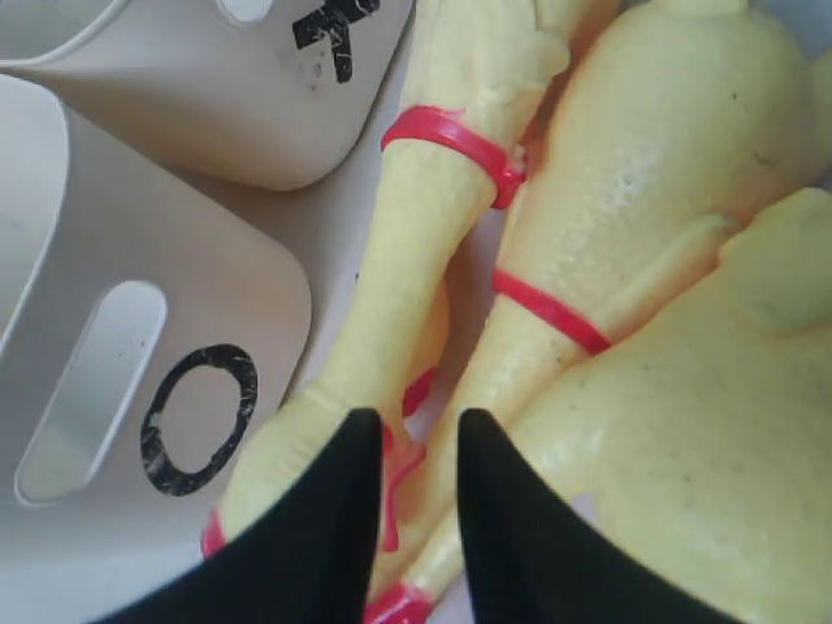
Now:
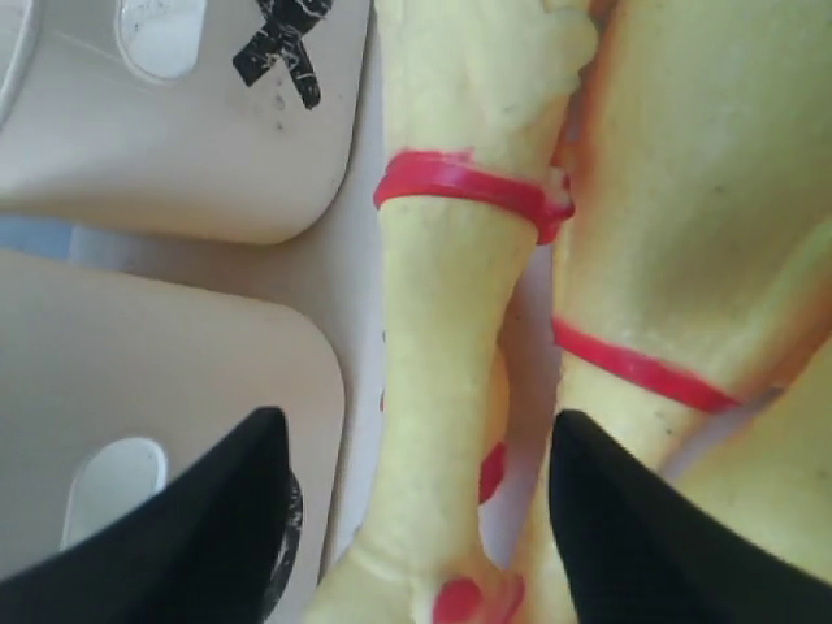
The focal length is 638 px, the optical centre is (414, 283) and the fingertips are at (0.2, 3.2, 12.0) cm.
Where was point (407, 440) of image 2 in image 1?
[366, 314]
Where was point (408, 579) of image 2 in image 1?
[343, 410]
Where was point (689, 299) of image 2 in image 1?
[593, 260]
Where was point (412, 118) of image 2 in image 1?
[426, 82]
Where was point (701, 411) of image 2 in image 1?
[583, 347]
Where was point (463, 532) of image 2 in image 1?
[391, 389]
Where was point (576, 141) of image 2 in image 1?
[541, 137]
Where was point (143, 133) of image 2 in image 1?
[213, 59]
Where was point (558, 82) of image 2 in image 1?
[533, 78]
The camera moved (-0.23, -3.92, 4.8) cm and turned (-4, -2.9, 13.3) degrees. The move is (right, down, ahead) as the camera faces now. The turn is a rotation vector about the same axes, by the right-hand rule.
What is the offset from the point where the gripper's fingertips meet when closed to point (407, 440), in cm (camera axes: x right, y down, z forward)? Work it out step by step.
In image 1: (366, 314)
Lens distortion: small
Corrected for the turn = (366, 314) rotated by (4, 2.9, -13.3) degrees = (401, 276)
Disparity in y = 276 - 440 = -164 px
Pixels from centre = 276 - 283 = -7 px
Depth = (focal length · move down - pixels from centre · move ahead) / disparity = (638 · (-3.92) - (-7) · 4.8) / (-164) = (-2500.96 - (-33.6)) / (-164) = -2467.36 / (-164) = 15.0 cm
Right of the camera = (x - centre x) · depth / focal length = (407 - 414) · 15.0 / 638 = -0.2 cm
Down from the camera = (y - centre y) · depth / focal length = (440 - 283) · 15.0 / 638 = 3.7 cm
Offset = (right, down, depth) - fingertips = (-0.2, 3.7, 15.0) - (0.2, 3.2, 12.0) = (-0.4, 0.5, 3.0) cm
Is that point where the fingertips would close? no
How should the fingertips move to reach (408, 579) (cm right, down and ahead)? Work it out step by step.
In image 1: (343, 410)
Lens distortion: small
Corrected for the turn = (343, 410) rotated by (4, 2.9, -13.3) degrees = (401, 373)
Disparity in y = 373 - 579 = -206 px
Pixels from centre = 373 - 283 = 90 px
Depth = (focal length · move down - pixels from centre · move ahead) / disparity = (638 · (-3.92) - 90 · 4.8) / (-206) = (-2500.96 - 432) / (-206) = -2932.96 / (-206) = 14.2 cm
Right of the camera = (x - centre x) · depth / focal length = (408 - 414) · 14.2 / 638 = -0.1 cm
Down from the camera = (y - centre y) · depth / focal length = (579 - 283) · 14.2 / 638 = 6.6 cm
Offset = (right, down, depth) - fingertips = (-0.1, 6.6, 14.2) - (0.2, 3.2, 12.0) = (-0.3, 3.4, 2.2) cm
Is that point where the fingertips would close? no
